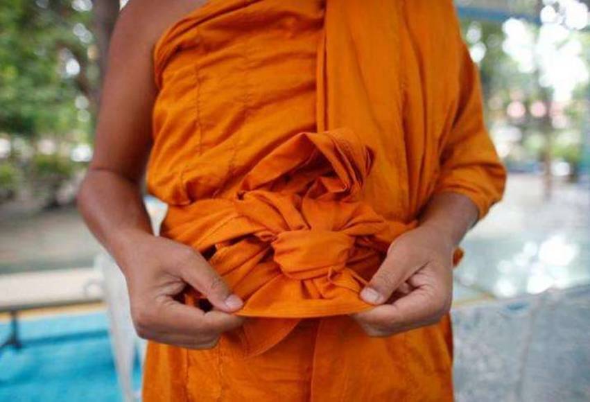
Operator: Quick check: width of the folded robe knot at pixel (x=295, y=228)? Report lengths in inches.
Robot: 9.1 inches
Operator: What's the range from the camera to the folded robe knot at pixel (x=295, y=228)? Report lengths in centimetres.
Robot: 73.7 centimetres
